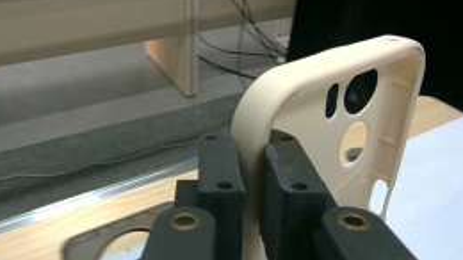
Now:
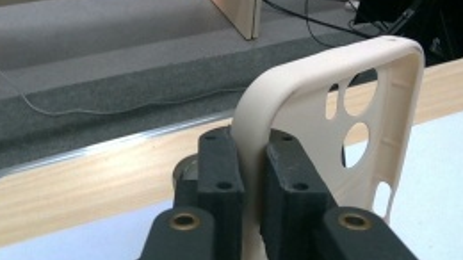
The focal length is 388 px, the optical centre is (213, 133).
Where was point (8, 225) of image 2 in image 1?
out of view
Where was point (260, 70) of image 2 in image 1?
[200, 125]
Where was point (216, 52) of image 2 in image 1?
[158, 110]
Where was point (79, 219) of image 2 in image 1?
out of view
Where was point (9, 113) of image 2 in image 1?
out of view
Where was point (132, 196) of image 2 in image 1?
out of view
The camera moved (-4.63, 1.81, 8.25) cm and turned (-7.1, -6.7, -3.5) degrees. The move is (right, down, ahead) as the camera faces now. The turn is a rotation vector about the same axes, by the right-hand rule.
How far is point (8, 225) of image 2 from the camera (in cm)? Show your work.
Same point in image 1: out of view, so can't triangulate
Depth ≈ 33.5 cm
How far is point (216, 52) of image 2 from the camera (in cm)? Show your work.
Same point in image 1: (158, 110)
Lens distortion: small
Without the rotation = (158, 110) rotated by (7.1, 6.7, 3.5) degrees = (206, 60)
Disparity in x = 206 − 216 = -10 px
Pixels from centre = 206 − 213 = -7 px
Depth = (focal length × move right − pixels from centre × move ahead) ÷ disparity = (388 × (-4.63) − (-7) × 8.25) ÷ (-10) = (-1796.44 − (-57.75)) ÷ (-10) = -1738.69 ÷ (-10) = 173.9 cm
